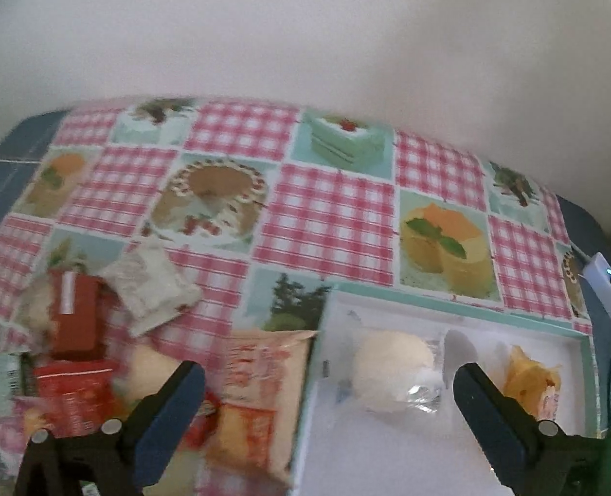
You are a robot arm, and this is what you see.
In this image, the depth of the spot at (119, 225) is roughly 10.3 inches.
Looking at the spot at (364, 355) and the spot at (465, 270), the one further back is the spot at (465, 270).
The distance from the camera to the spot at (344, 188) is 12.1 inches.
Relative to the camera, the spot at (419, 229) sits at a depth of 11.5 inches.
